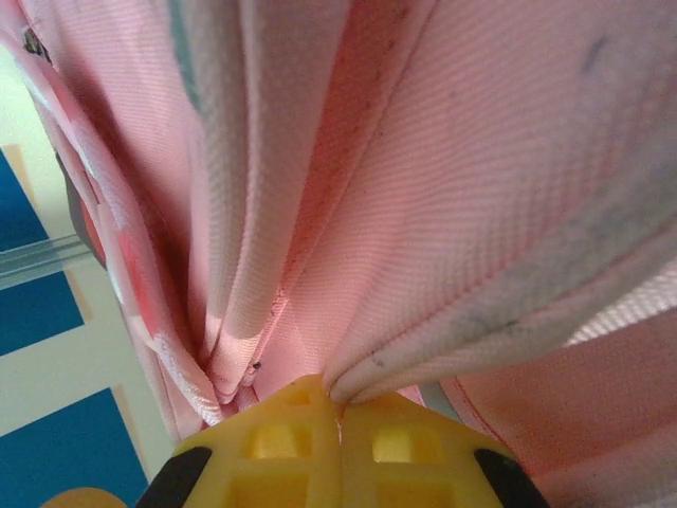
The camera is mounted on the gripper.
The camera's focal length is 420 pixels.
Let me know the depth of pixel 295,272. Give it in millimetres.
108 mm
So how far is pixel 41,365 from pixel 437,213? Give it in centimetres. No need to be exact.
73 cm
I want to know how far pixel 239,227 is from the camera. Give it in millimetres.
89 mm
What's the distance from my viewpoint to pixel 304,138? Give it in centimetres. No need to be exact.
8 cm
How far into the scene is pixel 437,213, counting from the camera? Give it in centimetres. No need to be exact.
7 cm
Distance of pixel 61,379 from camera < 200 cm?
yes
